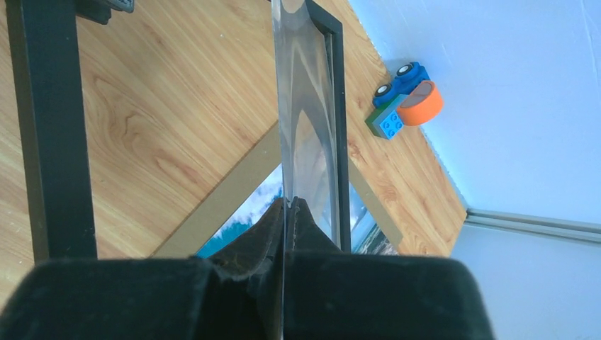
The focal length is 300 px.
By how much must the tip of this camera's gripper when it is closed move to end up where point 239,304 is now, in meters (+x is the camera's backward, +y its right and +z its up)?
(0.098, -0.004, -0.005)

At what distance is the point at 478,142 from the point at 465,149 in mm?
32

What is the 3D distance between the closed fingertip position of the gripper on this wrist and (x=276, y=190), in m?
0.22

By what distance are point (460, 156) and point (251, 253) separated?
2.013 ft

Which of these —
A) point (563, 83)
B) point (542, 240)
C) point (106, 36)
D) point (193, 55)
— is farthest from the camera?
point (542, 240)

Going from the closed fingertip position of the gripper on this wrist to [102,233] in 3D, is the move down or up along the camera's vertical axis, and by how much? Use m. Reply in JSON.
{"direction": "down", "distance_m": 0.040}

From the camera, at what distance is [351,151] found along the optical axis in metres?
0.45

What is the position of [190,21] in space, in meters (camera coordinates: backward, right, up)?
(-0.310, -0.110, 0.151)

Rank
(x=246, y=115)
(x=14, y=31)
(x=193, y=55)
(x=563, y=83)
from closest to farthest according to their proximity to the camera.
(x=14, y=31) → (x=193, y=55) → (x=246, y=115) → (x=563, y=83)

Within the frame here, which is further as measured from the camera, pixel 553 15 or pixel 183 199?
pixel 553 15

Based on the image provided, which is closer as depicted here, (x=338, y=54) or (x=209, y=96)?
(x=209, y=96)

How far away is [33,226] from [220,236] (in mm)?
201

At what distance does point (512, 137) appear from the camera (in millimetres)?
492

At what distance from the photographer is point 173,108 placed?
303 mm

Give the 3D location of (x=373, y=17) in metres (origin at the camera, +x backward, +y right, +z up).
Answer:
(-0.455, 0.115, 0.227)

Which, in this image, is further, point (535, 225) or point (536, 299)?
point (535, 225)

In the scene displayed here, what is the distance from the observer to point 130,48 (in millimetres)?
279

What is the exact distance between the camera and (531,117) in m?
0.45

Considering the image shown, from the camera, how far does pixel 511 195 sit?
23.75 inches

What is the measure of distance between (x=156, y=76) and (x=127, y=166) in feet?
0.30

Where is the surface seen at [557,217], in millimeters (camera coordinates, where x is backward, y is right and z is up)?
(-582, 503, -95)

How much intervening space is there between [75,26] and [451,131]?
22.27 inches

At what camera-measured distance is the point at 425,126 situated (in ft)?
1.91

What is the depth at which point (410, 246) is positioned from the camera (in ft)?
1.80

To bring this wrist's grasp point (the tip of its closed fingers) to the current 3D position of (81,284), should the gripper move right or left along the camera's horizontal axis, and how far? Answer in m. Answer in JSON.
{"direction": "left", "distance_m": 0.017}

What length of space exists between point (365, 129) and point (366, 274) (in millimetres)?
454

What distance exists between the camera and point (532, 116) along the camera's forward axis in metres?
0.45
